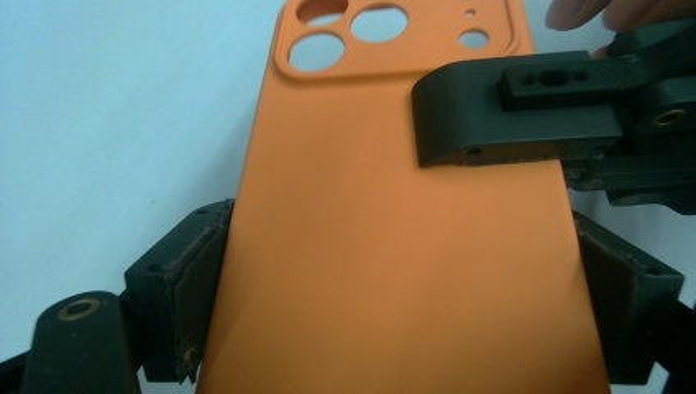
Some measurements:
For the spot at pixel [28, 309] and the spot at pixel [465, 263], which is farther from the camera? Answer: The spot at pixel [28, 309].
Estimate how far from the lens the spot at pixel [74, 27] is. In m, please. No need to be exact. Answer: 0.21 metres.
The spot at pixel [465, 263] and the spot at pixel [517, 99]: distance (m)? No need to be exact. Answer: 0.03 metres.
